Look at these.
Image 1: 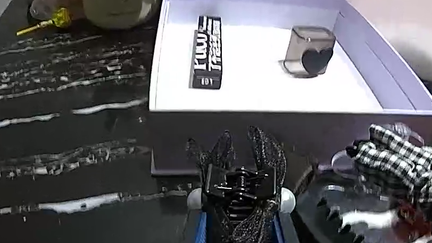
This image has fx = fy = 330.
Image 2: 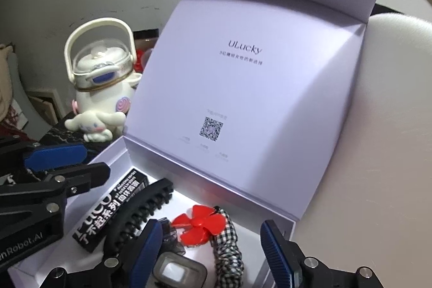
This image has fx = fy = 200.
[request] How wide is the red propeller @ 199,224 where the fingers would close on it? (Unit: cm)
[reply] 4
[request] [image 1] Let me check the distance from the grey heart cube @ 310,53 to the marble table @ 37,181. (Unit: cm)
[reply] 26
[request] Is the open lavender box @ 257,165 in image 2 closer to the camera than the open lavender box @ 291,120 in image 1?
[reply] Yes.
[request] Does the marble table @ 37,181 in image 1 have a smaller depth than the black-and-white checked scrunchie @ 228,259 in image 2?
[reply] No.
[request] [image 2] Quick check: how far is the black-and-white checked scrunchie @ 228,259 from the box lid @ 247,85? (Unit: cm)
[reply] 16
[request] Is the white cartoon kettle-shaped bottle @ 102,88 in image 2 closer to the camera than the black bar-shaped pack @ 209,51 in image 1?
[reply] Yes.
